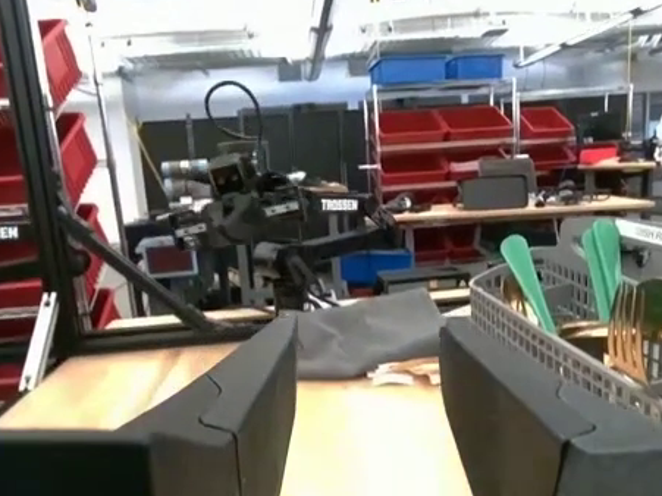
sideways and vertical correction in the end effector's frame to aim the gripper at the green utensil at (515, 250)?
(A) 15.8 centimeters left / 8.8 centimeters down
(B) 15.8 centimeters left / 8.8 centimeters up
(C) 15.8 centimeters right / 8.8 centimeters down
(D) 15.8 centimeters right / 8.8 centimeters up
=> C
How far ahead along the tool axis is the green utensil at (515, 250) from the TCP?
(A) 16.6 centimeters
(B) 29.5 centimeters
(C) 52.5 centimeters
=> B
